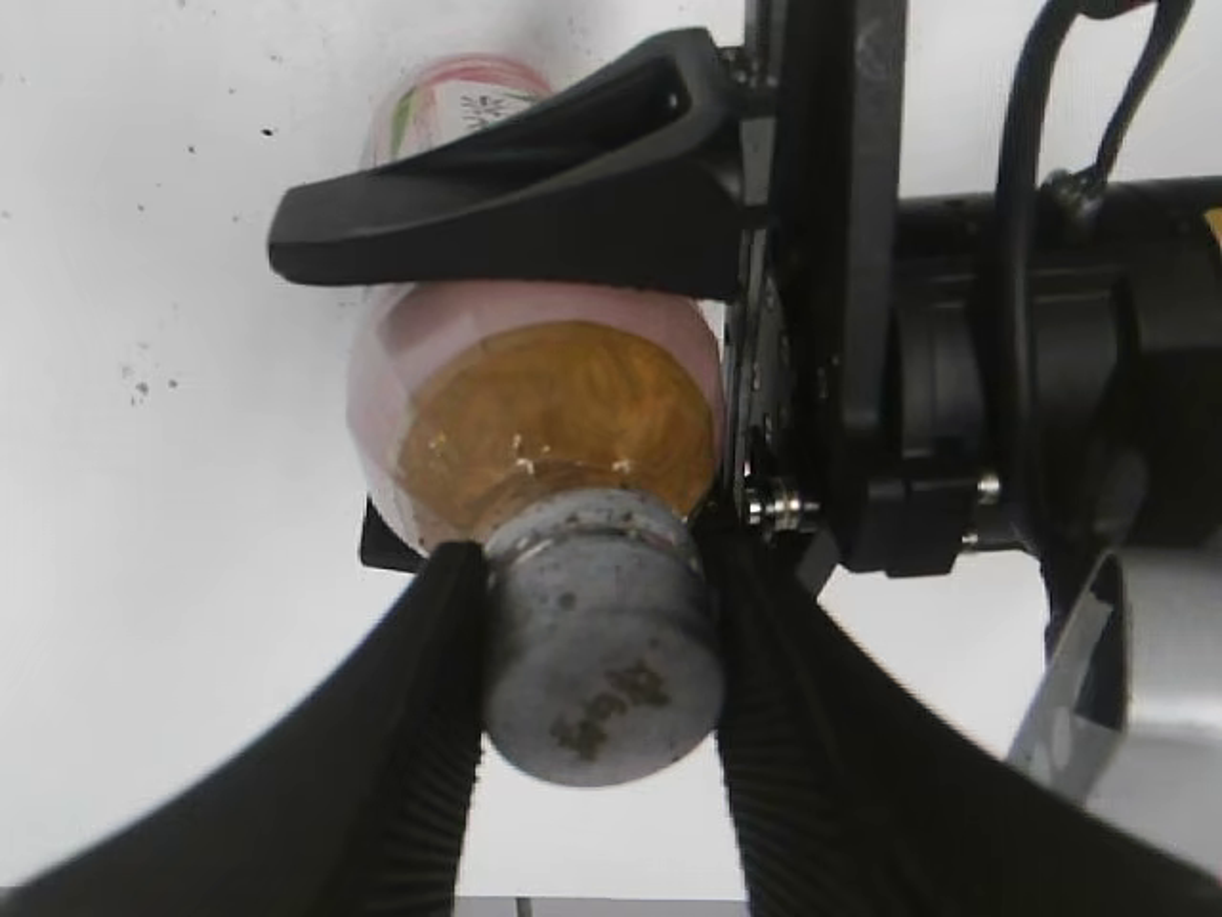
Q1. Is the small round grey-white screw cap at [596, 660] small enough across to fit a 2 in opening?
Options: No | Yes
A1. Yes

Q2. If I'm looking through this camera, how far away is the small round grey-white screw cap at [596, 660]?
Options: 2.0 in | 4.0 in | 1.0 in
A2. 4.0 in

